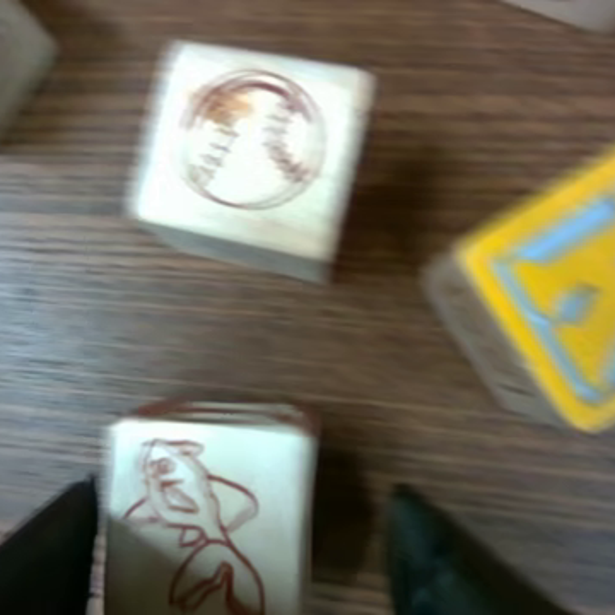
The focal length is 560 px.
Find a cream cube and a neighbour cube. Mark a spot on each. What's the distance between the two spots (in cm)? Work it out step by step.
Cream cube: pixel (257, 128), depth ≈ 8.2 cm
Neighbour cube: pixel (602, 298), depth ≈ 7.3 cm
Gap in the image plane ≈ 5.2 cm
Depth gap = 8.2 − 7.3 = 0.9 cm
Total distance = √(gap in the image plane² + depth gap²) = √(5.2² + 0.9²) = 5.3 cm
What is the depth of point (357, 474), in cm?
10.6
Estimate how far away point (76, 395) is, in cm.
11.6
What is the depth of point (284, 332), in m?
0.11
